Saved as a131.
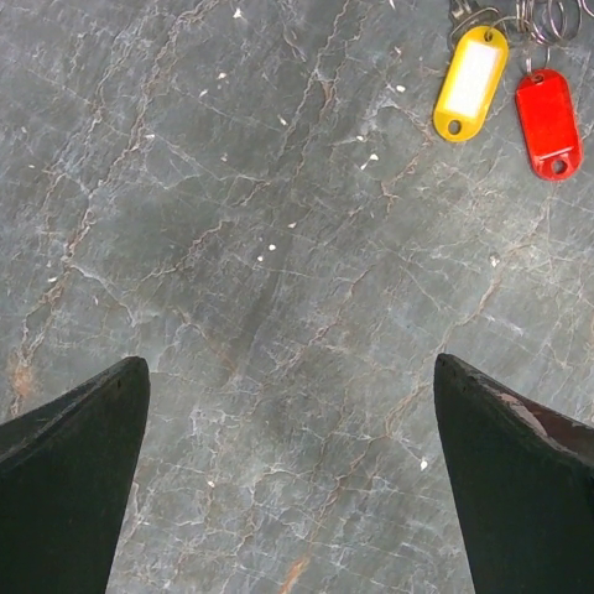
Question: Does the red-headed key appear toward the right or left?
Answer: Right.

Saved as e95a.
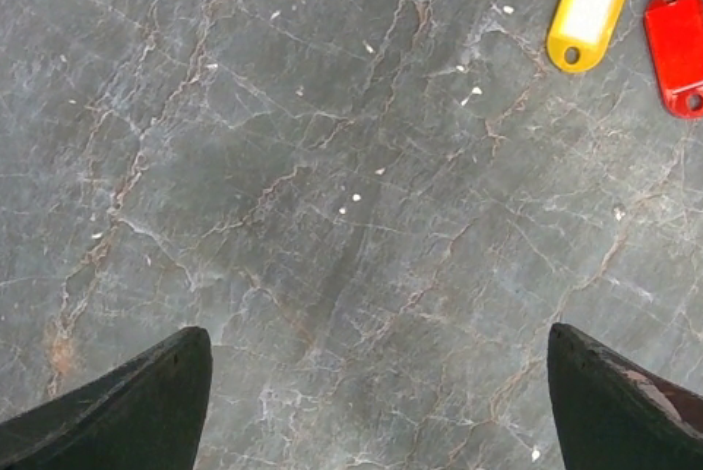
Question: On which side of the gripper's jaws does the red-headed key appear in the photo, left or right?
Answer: Right.

